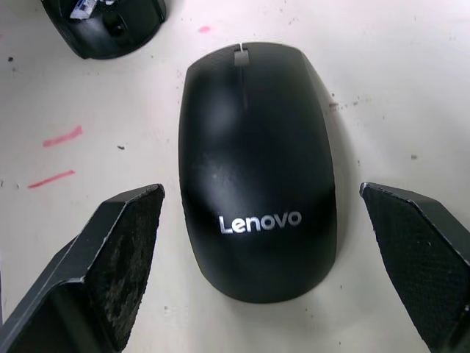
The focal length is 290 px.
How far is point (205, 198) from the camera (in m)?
0.10
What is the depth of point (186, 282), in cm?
11.2
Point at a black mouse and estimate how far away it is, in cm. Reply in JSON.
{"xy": [257, 179], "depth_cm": 9.8}
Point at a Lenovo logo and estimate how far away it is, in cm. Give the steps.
Position in the image: (240, 226)
Endpoints: (220, 225), (301, 219)
Apparent span = √((301 − 220)² + (225 − 219)²) = 81 px
Physical span ≈ 2.7 cm
Distance from the camera = focal length × physical span / apparent span = 290 × 2.7 / 81 = 9.7 cm
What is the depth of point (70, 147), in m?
0.15
